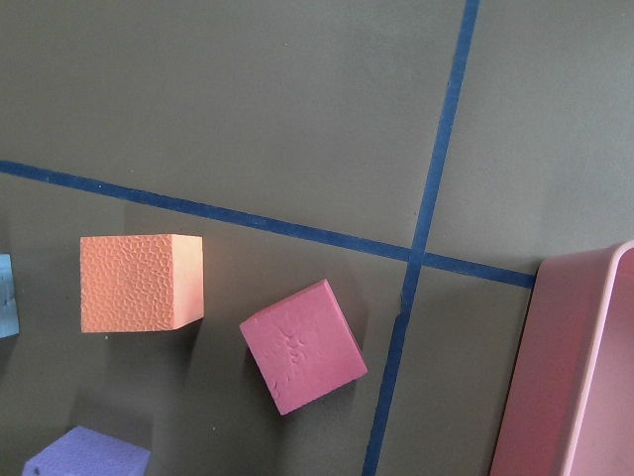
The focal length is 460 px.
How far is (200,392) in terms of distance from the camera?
0.344 metres

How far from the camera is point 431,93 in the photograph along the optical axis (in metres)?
0.342

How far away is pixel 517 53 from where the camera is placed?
1.114 ft

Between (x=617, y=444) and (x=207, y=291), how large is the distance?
0.320 m

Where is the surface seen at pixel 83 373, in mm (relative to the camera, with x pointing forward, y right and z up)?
(348, -179, -104)

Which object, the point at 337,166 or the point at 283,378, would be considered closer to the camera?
the point at 283,378

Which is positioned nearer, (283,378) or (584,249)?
(283,378)

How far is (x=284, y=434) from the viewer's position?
1.120 feet

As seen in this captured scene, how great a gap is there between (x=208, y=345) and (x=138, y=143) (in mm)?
163

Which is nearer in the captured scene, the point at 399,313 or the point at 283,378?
the point at 283,378

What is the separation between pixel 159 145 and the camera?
350 millimetres

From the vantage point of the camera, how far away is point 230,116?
1.142 ft

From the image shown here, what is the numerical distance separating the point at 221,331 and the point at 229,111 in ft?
0.547

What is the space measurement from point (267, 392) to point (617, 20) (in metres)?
0.379

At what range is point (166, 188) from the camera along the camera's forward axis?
1.145ft

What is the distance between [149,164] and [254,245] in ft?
0.334

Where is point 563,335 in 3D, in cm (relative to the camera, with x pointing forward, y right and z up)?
(27.3, 14.6, -5.9)

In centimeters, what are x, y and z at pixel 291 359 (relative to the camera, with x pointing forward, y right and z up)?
(28.5, -1.6, -7.6)

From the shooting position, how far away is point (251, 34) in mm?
349

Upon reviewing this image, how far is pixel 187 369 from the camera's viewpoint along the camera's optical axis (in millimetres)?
345

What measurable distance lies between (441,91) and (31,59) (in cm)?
31.8
